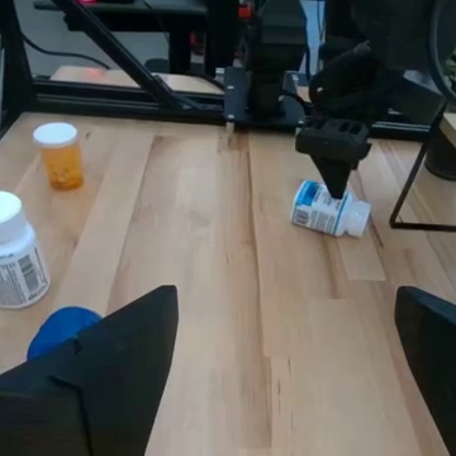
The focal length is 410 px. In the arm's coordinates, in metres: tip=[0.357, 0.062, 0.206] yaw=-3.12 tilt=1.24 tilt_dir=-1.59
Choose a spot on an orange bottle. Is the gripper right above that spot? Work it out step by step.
Orange bottle: pixel (55, 134)
Where the gripper would land: below the image
Error right in the image ≈ -0.212 m
Error up in the image ≈ 0.336 m
Image right, in the arm's axes = (cos(yaw), sin(yaw)) = (cos(-3.12), sin(-3.12)) = (-1.000, -0.022)
Image up, in the arm's axes = (-sin(yaw), cos(yaw)) = (0.022, -1.000)
Move = error right × image right + error up × image up = -0.212 × (-1.000, -0.022) + 0.336 × (0.022, -1.000) = (0.219, -0.331) m
New position = tip + move = (0.357, 0.062) + (0.219, -0.331) = (0.576, -0.269) m
Length of the move = √(0.219² + (-0.331)²) = 0.397 m
Lined up (within 0.02 m)? 0.397 ≥ 0.02, so no
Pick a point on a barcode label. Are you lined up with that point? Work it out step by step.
Barcode label: pixel (25, 265)
Where the gripper would land: below the image
Error right in the image ≈ -0.177 m
Error up in the image ≈ 0.164 m
Image right, in the arm's axes = (cos(yaw), sin(yaw)) = (cos(-3.12), sin(-3.12)) = (-1.000, -0.022)
Image up, in the arm's axes = (-sin(yaw), cos(yaw)) = (0.022, -1.000)
Move = error right × image right + error up × image up = -0.177 × (-1.000, -0.022) + 0.164 × (0.022, -1.000) = (0.181, -0.160) m
New position = tip + move = (0.357, 0.062) + (0.181, -0.160) = (0.538, -0.098) m
Length of the move = √(0.181² + (-0.160)²) = 0.242 m
Lined up (within 0.02 m)? 0.242 ≥ 0.02, so no
